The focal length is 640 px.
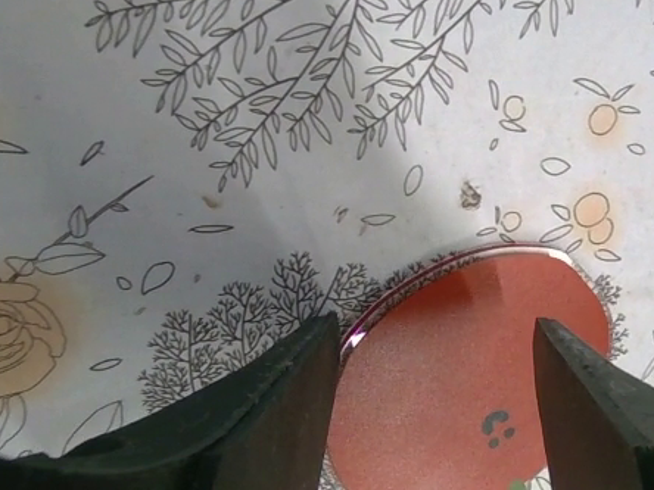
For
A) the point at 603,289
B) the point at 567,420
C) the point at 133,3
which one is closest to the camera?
the point at 567,420

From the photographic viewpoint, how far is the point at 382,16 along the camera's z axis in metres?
0.14

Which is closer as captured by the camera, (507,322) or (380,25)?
(380,25)

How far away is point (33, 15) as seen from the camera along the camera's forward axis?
122 mm

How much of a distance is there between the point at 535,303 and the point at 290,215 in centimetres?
6.9

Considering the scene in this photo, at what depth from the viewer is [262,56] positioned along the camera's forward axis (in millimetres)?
132

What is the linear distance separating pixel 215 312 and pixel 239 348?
11 mm

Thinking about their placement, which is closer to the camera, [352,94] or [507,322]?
[352,94]

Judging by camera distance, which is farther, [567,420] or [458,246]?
[458,246]

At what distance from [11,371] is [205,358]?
37 millimetres

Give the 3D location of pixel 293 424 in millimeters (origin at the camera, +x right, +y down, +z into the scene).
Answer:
(-5, 29, 104)

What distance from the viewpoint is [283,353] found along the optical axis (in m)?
0.12

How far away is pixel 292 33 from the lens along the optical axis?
0.433 feet

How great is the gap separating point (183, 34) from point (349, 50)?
1.29 inches

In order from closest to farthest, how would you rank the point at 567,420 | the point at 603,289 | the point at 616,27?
the point at 567,420
the point at 616,27
the point at 603,289

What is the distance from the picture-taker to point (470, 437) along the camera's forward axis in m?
0.17

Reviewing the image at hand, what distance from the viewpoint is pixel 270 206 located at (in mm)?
142

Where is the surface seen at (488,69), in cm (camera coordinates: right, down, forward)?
(3.7, -4.1, 14.3)

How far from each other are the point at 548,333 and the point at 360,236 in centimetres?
4.9

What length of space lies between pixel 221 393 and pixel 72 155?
0.06 meters

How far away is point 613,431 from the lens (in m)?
0.07

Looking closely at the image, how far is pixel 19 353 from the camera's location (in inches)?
5.51

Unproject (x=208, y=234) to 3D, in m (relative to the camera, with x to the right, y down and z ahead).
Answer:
(-0.024, -0.002, 0.141)
